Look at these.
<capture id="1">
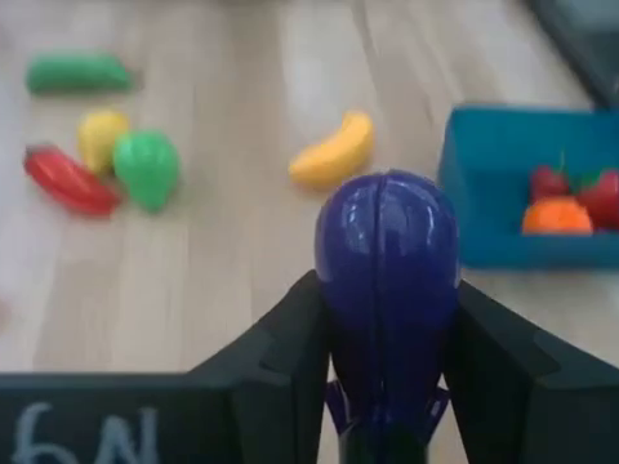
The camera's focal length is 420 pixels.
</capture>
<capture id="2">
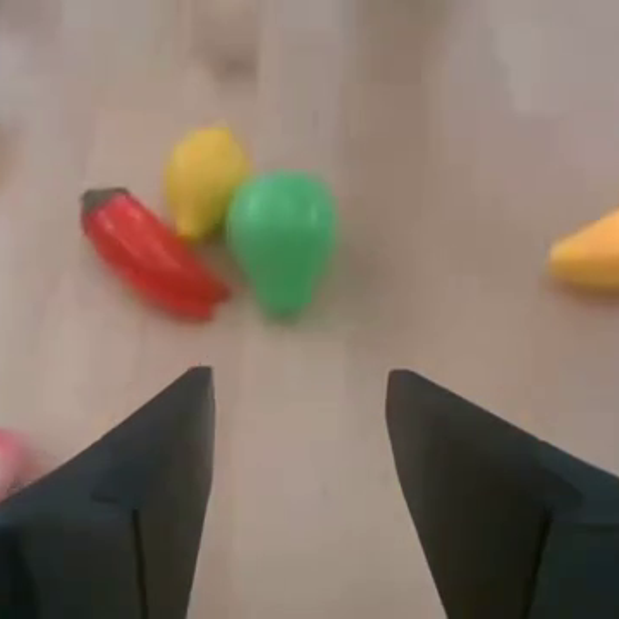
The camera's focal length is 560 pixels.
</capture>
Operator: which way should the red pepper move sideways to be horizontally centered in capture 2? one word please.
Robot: right
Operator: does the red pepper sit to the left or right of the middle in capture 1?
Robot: left
